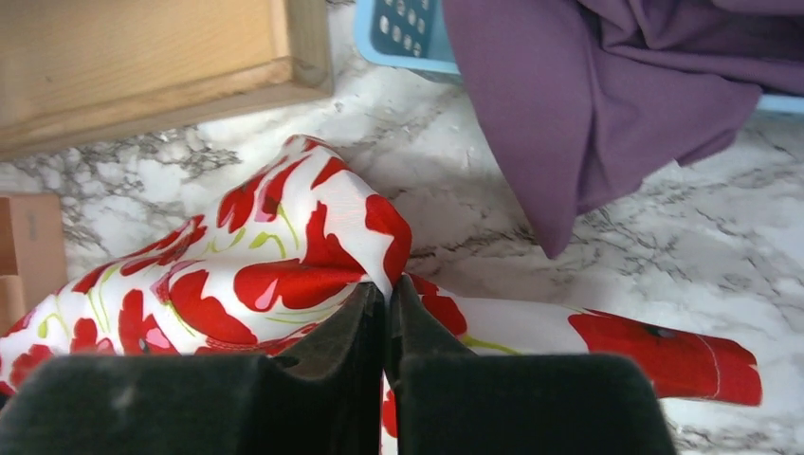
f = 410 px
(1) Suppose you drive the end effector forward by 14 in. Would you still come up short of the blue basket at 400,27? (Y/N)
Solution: N
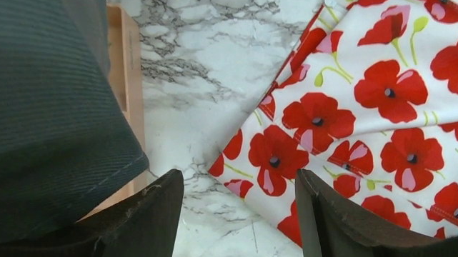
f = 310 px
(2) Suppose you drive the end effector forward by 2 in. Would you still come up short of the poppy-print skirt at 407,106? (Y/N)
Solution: Y
